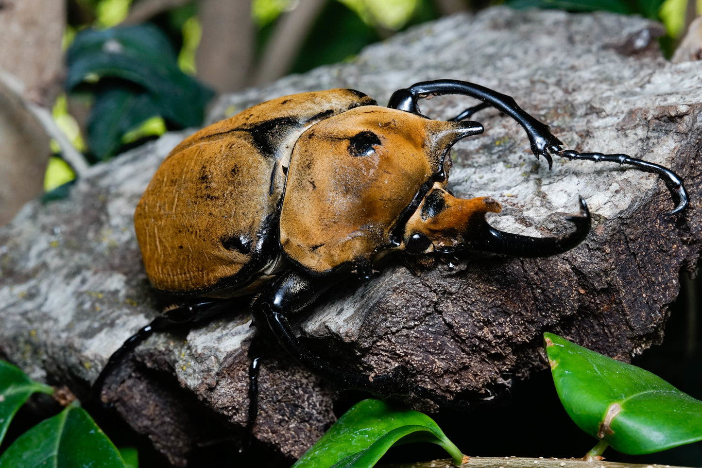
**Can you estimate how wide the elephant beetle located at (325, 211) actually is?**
52 millimetres

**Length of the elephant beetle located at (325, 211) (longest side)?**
90 millimetres

